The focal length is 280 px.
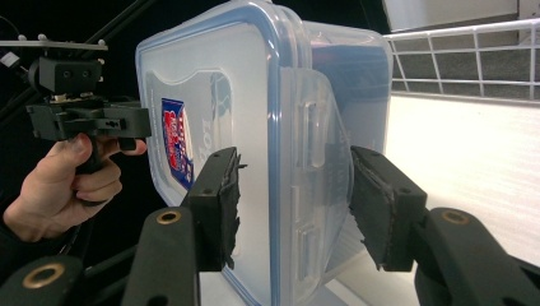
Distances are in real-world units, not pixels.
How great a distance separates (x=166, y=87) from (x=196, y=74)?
5.8cm

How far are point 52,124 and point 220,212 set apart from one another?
0.746 ft

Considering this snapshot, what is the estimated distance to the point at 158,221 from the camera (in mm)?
65

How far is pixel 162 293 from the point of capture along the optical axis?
0.046 meters

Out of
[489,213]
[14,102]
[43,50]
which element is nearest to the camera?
[43,50]

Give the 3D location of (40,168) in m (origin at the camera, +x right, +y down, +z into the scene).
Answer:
(-0.206, 0.015, 0.246)

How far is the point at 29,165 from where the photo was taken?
0.961 metres

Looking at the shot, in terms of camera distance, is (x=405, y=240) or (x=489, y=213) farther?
(x=489, y=213)

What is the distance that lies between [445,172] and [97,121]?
0.390 m

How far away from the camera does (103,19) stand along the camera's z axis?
948 mm

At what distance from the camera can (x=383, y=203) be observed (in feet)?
0.255

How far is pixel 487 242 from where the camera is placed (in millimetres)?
57

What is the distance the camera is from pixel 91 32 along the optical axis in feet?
3.079

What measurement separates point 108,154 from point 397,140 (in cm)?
38.8

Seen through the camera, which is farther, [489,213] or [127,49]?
[127,49]

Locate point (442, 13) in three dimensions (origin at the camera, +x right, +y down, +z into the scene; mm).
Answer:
(939, -756, 1490)

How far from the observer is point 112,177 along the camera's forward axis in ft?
0.924

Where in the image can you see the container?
[266,128]
